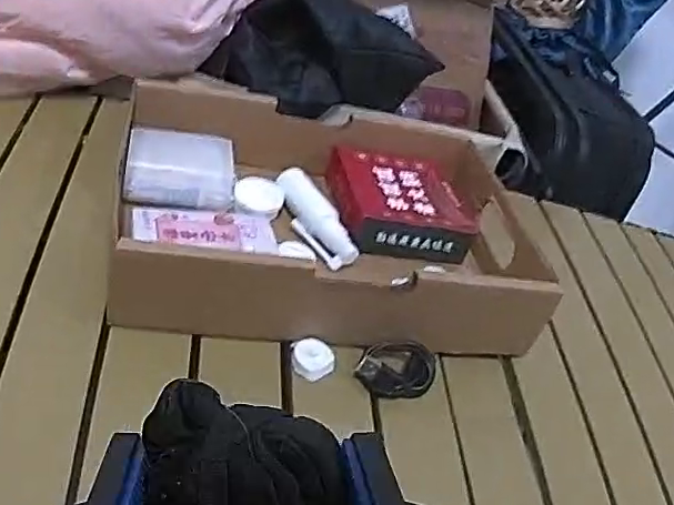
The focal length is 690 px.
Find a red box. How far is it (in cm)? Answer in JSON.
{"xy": [404, 199], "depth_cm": 54.8}
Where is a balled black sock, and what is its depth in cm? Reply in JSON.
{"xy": [243, 504], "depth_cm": 10.6}
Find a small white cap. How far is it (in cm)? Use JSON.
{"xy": [312, 362], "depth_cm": 42.8}
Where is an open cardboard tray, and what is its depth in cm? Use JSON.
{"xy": [327, 293], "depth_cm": 41.9}
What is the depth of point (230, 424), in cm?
11.4
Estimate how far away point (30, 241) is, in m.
0.467
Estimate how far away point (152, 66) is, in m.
0.610
